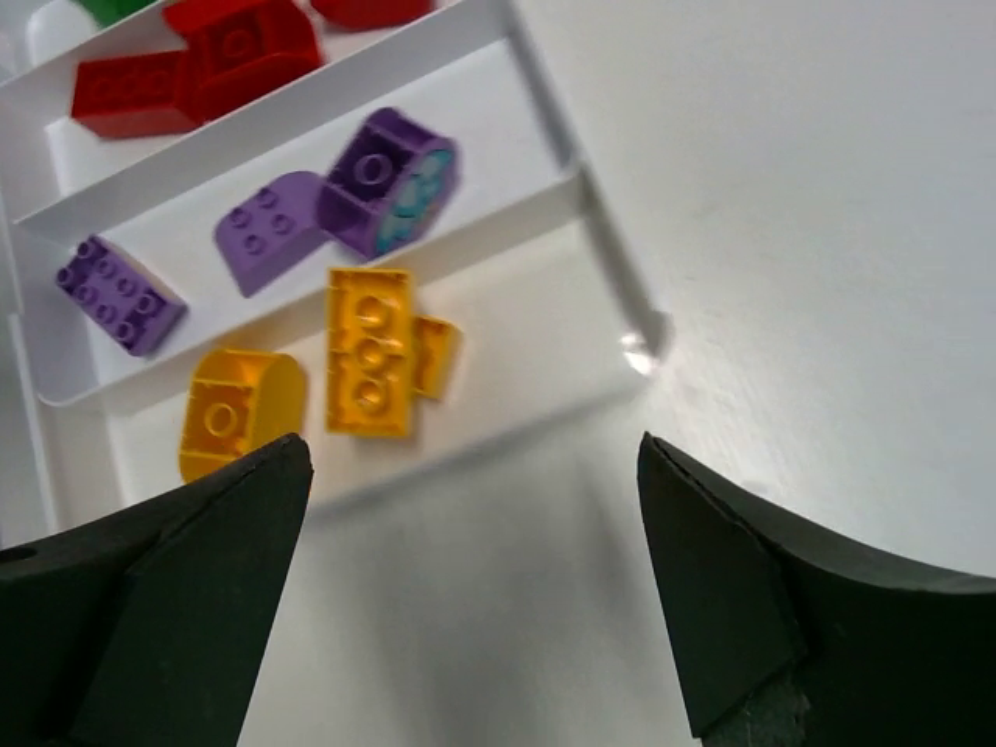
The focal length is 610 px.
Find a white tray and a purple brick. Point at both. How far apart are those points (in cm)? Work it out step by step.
White tray: pixel (523, 263), depth: about 27.6 cm
Purple brick: pixel (271, 232), depth: about 27.9 cm
Gap in the image plane: about 11.7 cm
Depth gap = 27.9 - 27.6 = 0.3 cm
Total distance = sqrt(gap in the image plane^2 + depth gap^2) = sqrt(11.7^2 + 0.3^2) = 11.7 cm
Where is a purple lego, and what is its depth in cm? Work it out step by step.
Pixel: (119, 294)
Opposite edges: (75, 257), (165, 336)
Size in pixels = sqrt((165 - 75)^2 + (336 - 257)^2) = 120 px
Physical size: about 6.1 cm
Depth = focal length * physical size / size in pixels = 610 * 6.1 / 120 = 31.0 cm
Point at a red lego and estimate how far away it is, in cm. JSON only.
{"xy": [126, 97], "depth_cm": 30.6}
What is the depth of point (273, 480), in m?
0.13
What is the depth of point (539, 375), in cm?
26.7
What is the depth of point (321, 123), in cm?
30.6
